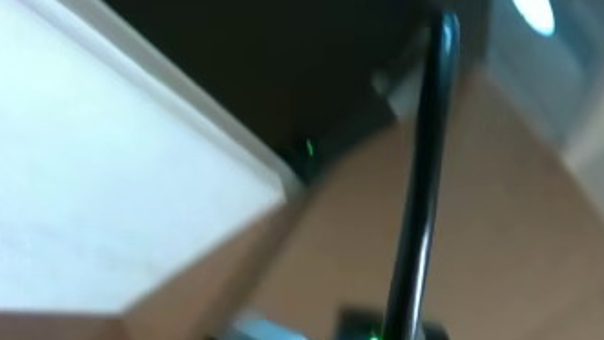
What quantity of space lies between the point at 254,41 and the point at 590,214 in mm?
595

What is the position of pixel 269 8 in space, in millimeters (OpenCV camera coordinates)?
(-42, -220, 826)

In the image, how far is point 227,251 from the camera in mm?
1057

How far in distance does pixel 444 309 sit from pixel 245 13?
1.782 ft

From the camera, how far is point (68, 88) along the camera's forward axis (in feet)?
1.806

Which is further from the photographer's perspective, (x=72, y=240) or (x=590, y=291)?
(x=590, y=291)

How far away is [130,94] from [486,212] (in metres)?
0.605

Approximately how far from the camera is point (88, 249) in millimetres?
819

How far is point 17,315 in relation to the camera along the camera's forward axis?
0.844 m

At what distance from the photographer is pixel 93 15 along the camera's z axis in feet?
1.702

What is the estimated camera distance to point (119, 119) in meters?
0.629

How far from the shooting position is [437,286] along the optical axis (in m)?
0.947

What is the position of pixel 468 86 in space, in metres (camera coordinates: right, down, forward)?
(0.296, -0.148, 1.028)

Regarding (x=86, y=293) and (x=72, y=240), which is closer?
(x=72, y=240)

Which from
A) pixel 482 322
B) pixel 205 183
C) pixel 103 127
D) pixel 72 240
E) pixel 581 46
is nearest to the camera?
pixel 103 127

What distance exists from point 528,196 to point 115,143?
0.643 metres

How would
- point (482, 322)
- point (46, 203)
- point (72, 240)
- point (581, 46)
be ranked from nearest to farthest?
point (46, 203)
point (72, 240)
point (482, 322)
point (581, 46)

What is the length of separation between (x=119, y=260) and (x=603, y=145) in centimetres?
281.1

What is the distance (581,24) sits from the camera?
2.534 m

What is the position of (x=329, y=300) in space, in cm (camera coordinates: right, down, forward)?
(4.8, 21.7, 98.5)

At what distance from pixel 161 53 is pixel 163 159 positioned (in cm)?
13.8

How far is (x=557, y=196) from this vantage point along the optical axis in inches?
36.83

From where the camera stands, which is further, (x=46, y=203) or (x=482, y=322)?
(x=482, y=322)
